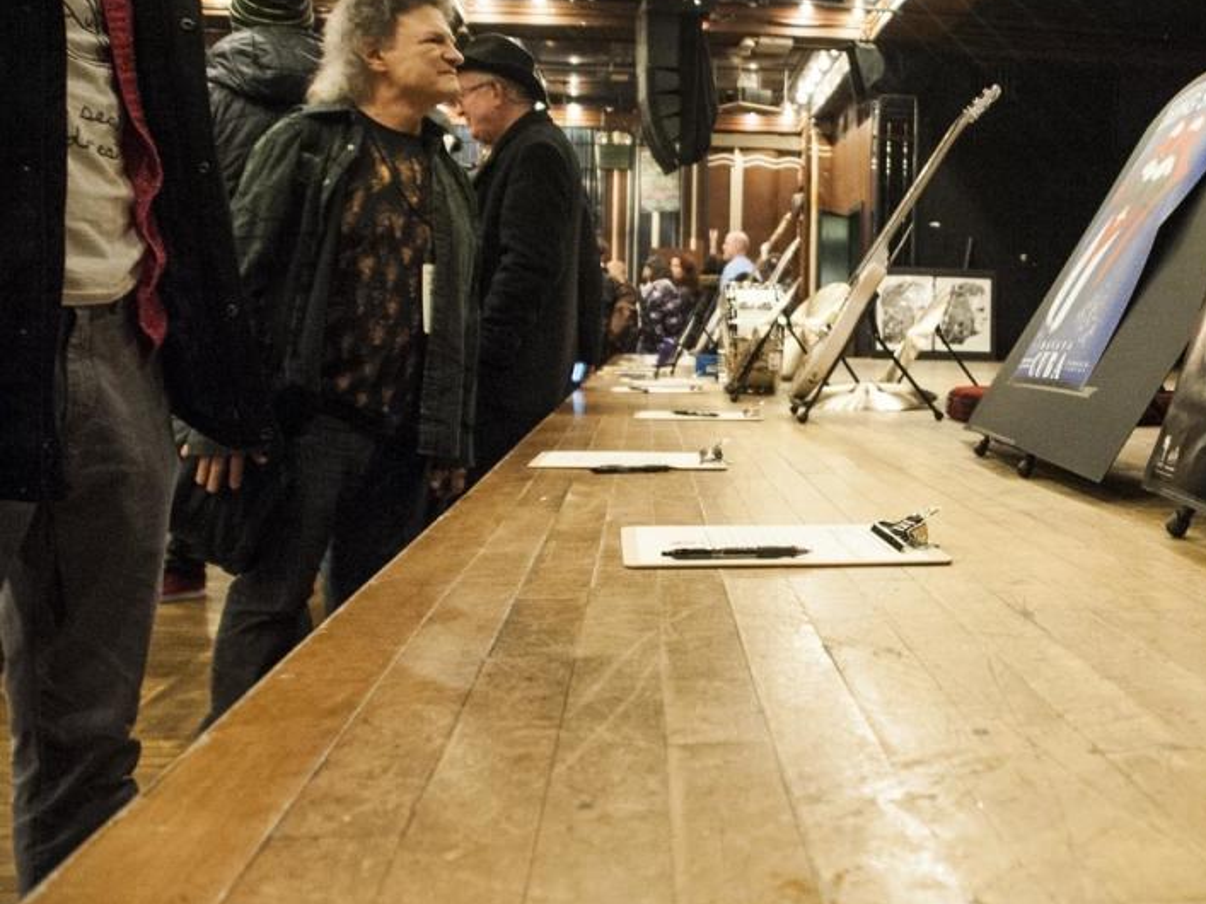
The white paper on clipboard seen at <770, 536> vs the black pen seen at <736, 553>: which is larger in real life? Return JSON.
Answer:
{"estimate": "white paper on clipboard"}
is the black pen seen at <736, 553> over 0.03 metres wide
Return JSON.
Answer:
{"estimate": false}
